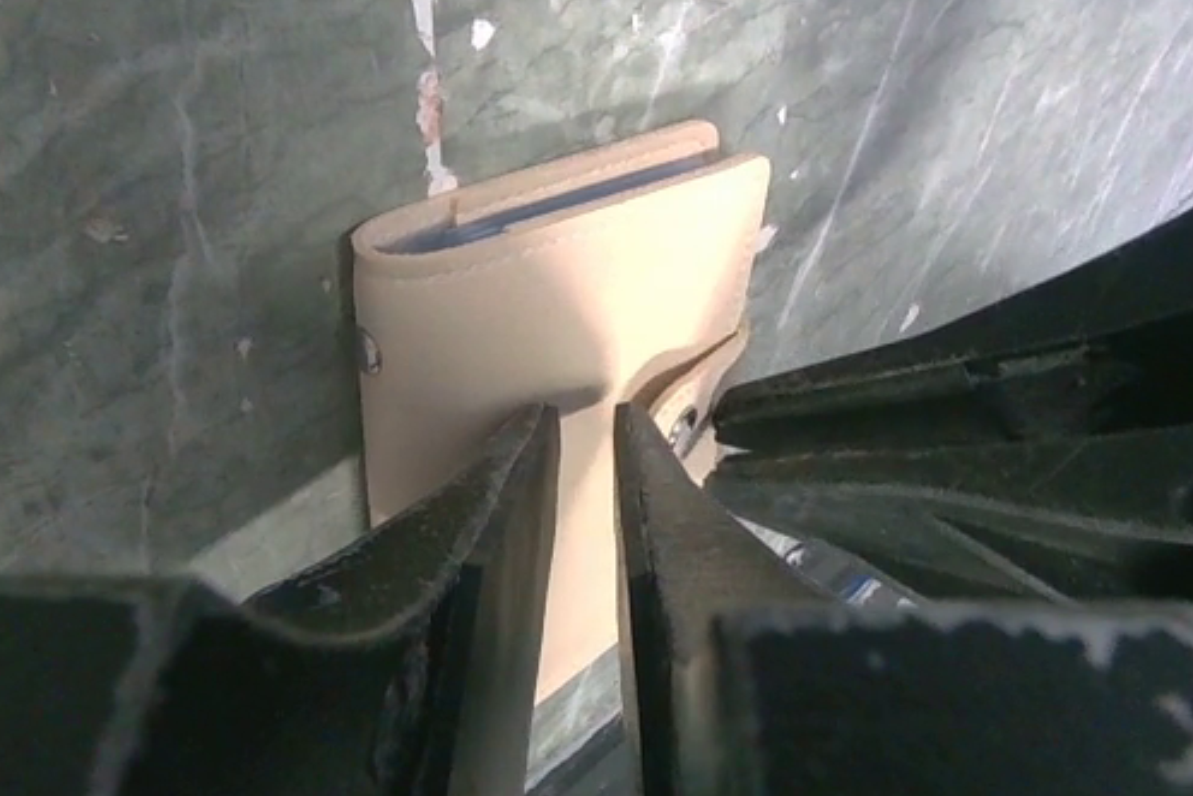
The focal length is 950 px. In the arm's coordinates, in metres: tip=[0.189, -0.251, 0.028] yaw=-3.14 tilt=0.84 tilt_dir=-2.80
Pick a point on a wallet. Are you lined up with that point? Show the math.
Wallet: pixel (576, 282)
Going straight down, the gripper lands at: (583, 402)
Gap right in the picture ≈ 0.000 m
Gap up in the picture ≈ 0.023 m
Picture right, in the arm's axes = (cos(yaw), sin(yaw)) = (cos(-3.14), sin(-3.14)) = (-1.000, -0.002)
Picture up, in the arm's axes = (-sin(yaw), cos(yaw)) = (0.002, -1.000)
Move = gap right × picture right + gap up × picture up = 0.000 × (-1.000, -0.002) + 0.023 × (0.002, -1.000) = (0.000, -0.023) m
Goal = tip + move = (0.189, -0.251) + (0.000, -0.023) = (0.189, -0.274) m
Length of the move = √(0.000² + (-0.023)²) = 0.023 m
Lined up (within 0.02 m)? 0.023 ≥ 0.02, so no
